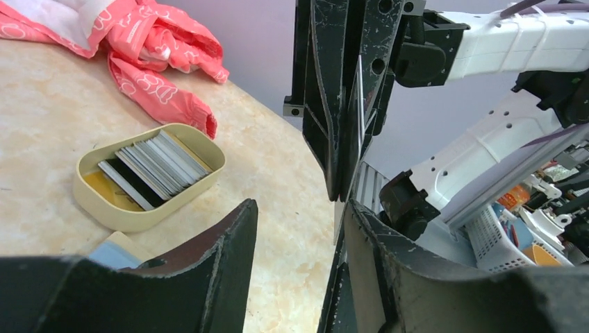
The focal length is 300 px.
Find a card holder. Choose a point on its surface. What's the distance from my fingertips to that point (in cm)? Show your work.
Where the fingertips would meet: at (299, 205), depth: about 14.9 cm
Card holder: at (123, 222), depth: about 30.8 cm
Ahead = object depth - fingertip depth = 30.8 - 14.9 = 15.9 cm
Right of the fingertips: about -18.1 cm
Down from the fingertips: about 3.8 cm
Straight-line distance = sqrt(ahead^2 + right^2 + down^2) = sqrt(15.9^2 + (-18.1)^2 + 3.8^2) = 24.4 cm
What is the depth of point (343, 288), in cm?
44.3
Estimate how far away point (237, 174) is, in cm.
50.4
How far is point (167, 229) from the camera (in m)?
0.357
